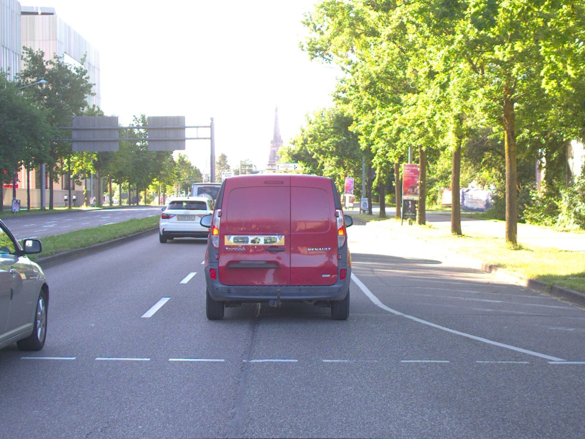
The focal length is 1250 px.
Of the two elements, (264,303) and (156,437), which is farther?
(264,303)

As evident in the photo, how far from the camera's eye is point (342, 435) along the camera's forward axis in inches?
325

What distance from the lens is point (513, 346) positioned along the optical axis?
1318 centimetres

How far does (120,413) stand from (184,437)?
0.86m

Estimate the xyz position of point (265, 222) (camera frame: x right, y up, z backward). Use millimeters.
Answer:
(-302, -38, -14289)

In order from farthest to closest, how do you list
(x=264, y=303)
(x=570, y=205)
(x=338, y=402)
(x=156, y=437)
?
(x=570, y=205)
(x=264, y=303)
(x=338, y=402)
(x=156, y=437)

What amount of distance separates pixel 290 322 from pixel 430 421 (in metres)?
6.48

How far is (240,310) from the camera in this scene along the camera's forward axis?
14.8 m

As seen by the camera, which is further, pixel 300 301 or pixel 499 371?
pixel 300 301

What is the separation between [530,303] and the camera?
1857cm

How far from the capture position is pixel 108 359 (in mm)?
11814

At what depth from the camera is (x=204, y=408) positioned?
30.5 feet

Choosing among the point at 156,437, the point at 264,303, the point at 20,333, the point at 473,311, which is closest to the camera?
the point at 156,437

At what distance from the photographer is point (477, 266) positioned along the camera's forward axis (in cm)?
2797

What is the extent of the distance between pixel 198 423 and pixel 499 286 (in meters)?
14.0

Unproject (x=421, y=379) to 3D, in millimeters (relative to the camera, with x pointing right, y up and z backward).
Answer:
(1113, -1368, -10805)

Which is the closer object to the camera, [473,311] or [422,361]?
[422,361]

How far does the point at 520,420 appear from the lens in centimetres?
886

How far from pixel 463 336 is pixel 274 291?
2.19m

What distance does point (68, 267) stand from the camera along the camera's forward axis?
25323 mm

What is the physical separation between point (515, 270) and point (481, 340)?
450 inches

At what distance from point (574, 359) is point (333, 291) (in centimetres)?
314

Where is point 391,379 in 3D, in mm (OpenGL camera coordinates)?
(851, -1367, -10785)
